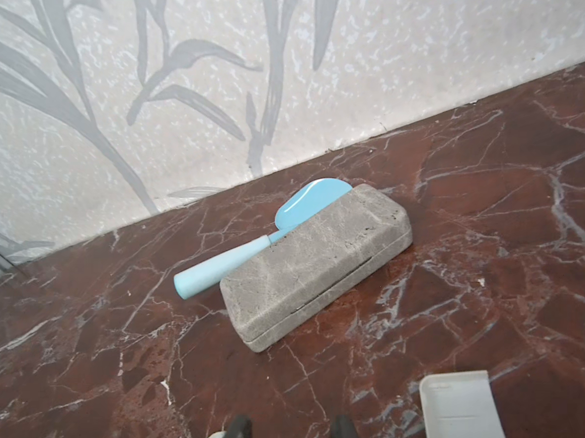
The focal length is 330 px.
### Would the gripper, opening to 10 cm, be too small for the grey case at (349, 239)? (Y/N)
N

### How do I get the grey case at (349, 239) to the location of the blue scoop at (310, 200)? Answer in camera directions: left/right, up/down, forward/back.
2.5 cm left; 3.9 cm up; 9.3 cm forward

